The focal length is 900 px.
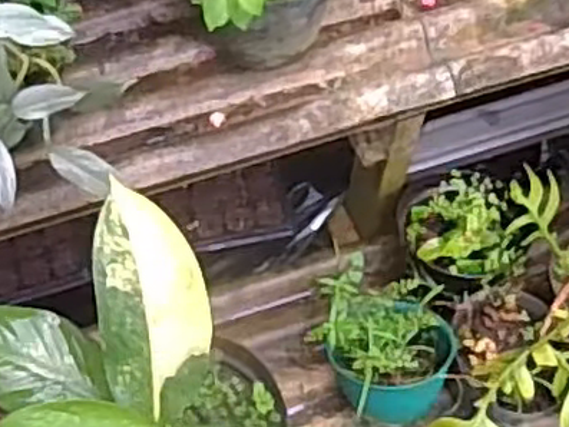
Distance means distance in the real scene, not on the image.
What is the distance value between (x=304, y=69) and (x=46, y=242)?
0.441 meters

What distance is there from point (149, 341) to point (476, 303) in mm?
492

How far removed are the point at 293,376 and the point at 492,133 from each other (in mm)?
511

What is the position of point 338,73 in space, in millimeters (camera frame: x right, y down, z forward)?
(63, -164, 1079)

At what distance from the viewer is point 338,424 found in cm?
115.6

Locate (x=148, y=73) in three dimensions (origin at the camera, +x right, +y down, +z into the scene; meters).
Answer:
(-0.163, -0.167, 1.078)

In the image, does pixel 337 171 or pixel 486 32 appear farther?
pixel 337 171

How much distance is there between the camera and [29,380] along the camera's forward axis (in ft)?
2.837

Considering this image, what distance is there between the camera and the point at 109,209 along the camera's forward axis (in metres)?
0.791

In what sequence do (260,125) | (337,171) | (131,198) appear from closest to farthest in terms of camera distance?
(131,198) → (260,125) → (337,171)

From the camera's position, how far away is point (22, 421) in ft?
2.581

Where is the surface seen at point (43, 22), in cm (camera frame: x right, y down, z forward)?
(-22.2, -17.7, 82.5)

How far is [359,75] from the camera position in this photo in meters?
1.090

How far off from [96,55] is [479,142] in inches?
24.81

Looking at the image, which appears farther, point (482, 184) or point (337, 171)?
point (337, 171)

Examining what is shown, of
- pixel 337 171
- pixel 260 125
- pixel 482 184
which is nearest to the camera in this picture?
pixel 260 125

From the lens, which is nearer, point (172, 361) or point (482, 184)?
point (172, 361)

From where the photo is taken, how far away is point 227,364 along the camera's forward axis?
1057 millimetres

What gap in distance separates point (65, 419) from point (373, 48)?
22.37 inches

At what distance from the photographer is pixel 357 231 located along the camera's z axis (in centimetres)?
134.7

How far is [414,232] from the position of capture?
1224 mm

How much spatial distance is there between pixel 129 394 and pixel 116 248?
13.9 cm

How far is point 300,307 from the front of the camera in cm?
126.3
